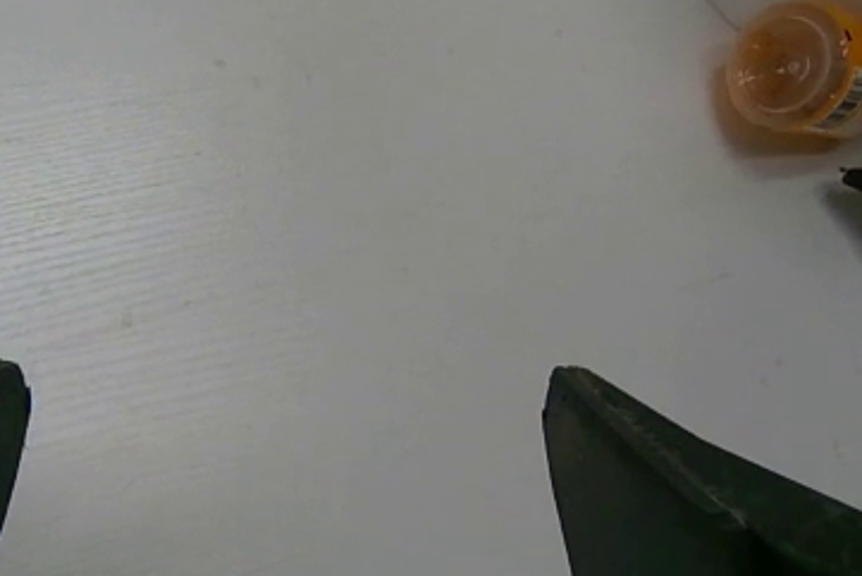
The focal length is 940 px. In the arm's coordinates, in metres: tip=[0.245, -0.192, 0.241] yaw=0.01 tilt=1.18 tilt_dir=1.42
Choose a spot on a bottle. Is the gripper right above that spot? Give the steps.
Bottle: at (822, 68)
Going straight down, the gripper lands at: (88, 472)
Gap right in the picture ≈ 0.322 m
Gap up in the picture ≈ 0.194 m
Picture right, in the arm's axes = (cos(yaw), sin(yaw)) = (cos(0.01), sin(0.01)) = (1.000, 0.010)
Picture up, in the arm's axes = (-sin(yaw), cos(yaw)) = (-0.010, 1.000)
Move = gap right × picture right + gap up × picture up = 0.322 × (1.000, 0.010) + 0.194 × (-0.010, 1.000) = (0.320, 0.197) m
Goal = tip + move = (0.245, -0.192) + (0.320, 0.197) = (0.565, 0.005) m
Length of the move = √(0.320² + 0.197²) = 0.376 m
Lined up (within 0.02 m)? 0.376 ≥ 0.02, so no
